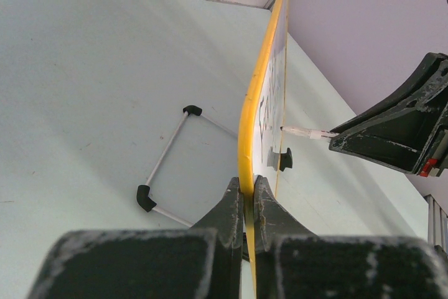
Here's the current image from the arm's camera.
What side-to-side motion aligns the claw with the white marker (cm)?
6.3 right
How much more must the gripper move forward for its fingers to be level with the white marker (cm)? Just the number.
10.9
